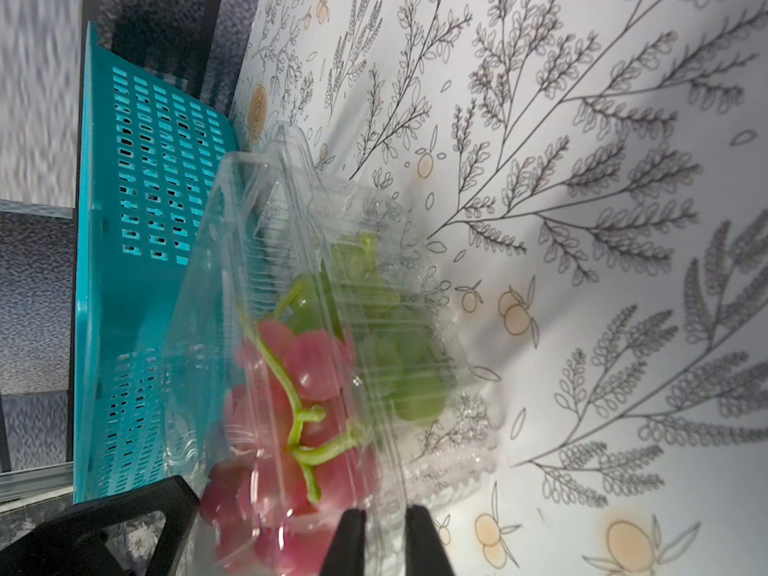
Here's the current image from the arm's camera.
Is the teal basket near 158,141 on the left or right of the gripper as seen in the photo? left
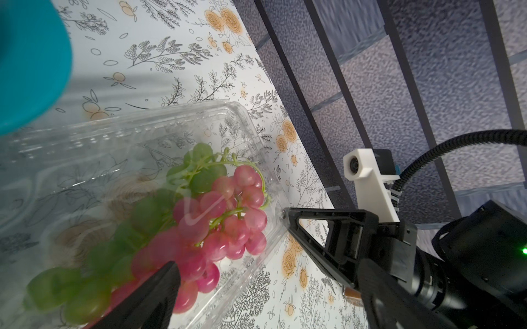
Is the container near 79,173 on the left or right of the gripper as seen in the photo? left
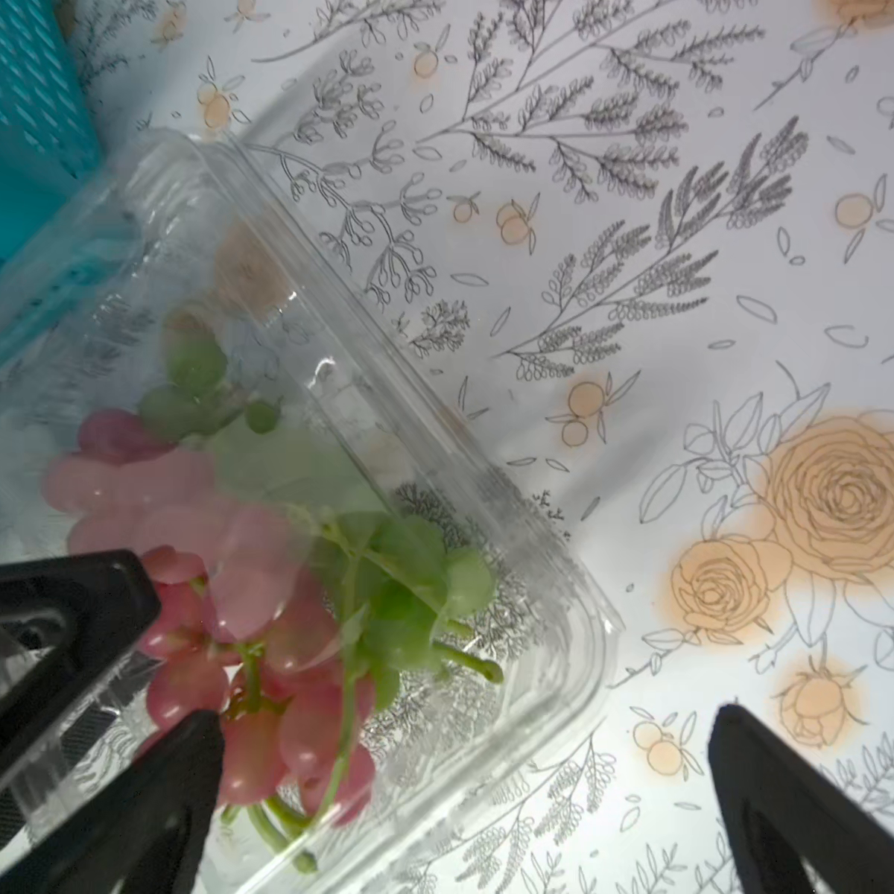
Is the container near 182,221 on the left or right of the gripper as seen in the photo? left
